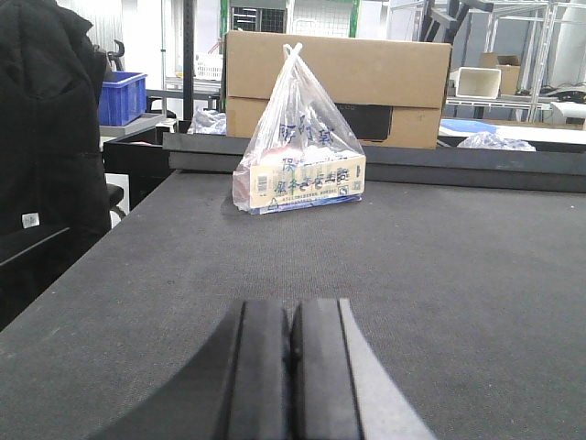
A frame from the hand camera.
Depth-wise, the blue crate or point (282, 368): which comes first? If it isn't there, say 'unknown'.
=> point (282, 368)
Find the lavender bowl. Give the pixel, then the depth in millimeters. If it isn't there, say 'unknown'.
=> unknown
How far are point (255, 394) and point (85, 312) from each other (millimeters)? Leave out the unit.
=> 401
